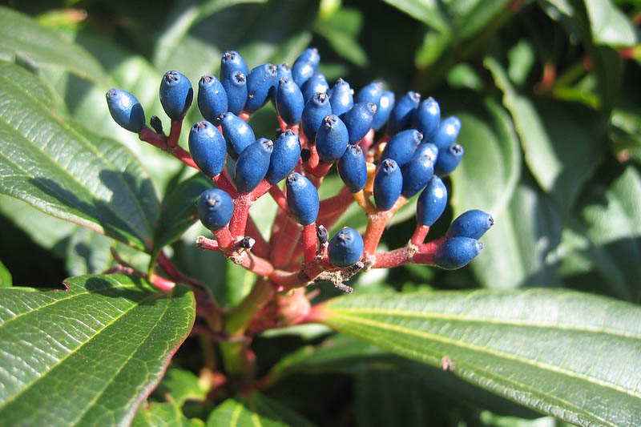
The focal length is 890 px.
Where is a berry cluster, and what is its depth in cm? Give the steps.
Position in the image: (305, 167)
Edge pixels: (106, 99), (491, 224)
Apparent size = √((491 − 106)² + (224 − 99)²) = 405 px
True size ≈ 5.0 cm
Distance from the camera = focal length × true size ÷ apparent size = 890 × 5.0 ÷ 405 = 11.0 cm
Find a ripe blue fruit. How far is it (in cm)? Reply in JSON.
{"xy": [207, 148], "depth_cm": 10.3}
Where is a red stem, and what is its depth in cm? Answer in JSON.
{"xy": [309, 242], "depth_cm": 10.8}
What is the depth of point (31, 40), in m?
0.147
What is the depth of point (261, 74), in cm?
11.4
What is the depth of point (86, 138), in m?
0.130
